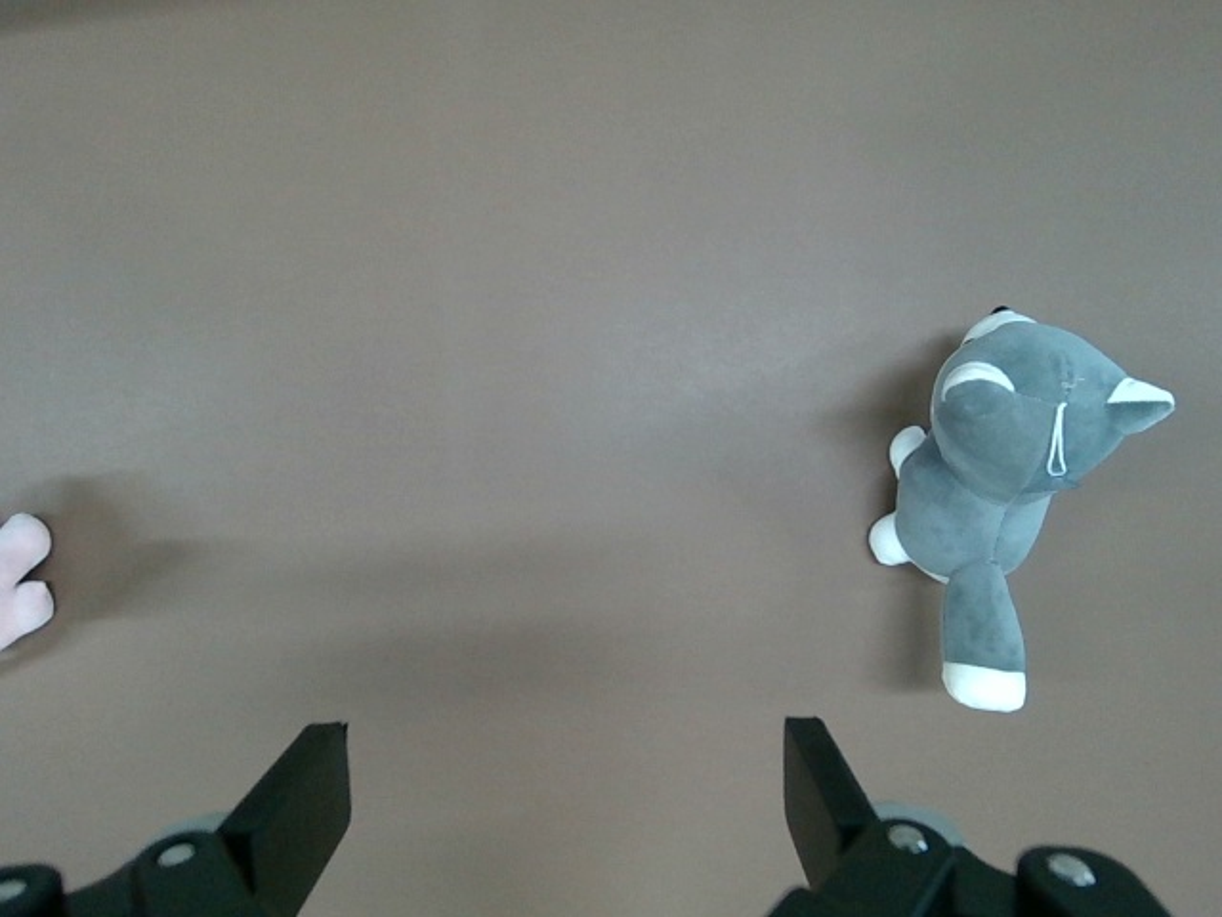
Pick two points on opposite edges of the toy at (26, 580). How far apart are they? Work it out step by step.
Actual size ≈ 9.6 cm
Edges: (26, 514), (26, 635)
Size in the image = 635 − 514 = 121 px
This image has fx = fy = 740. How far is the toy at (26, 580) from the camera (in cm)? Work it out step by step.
Depth = focal length × actual size / size in the image = 740 × 9.6 / 121 = 58.7 cm
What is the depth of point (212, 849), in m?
0.105
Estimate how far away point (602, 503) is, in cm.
59.8
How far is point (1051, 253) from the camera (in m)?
0.589
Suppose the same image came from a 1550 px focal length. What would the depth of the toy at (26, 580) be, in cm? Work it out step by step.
Depth = focal length × actual size / size in the image = 1550 × 9.6 / 121 = 123.0 cm
